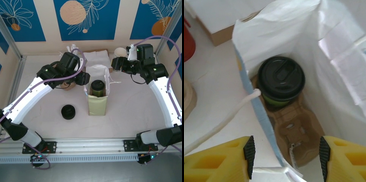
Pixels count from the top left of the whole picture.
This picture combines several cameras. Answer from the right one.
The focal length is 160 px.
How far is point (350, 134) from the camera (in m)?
0.27
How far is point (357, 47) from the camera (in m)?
0.18
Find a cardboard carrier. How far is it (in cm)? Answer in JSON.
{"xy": [296, 127], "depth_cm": 37.0}
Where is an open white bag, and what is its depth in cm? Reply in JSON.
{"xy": [344, 39], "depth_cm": 19.1}
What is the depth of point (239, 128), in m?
0.37
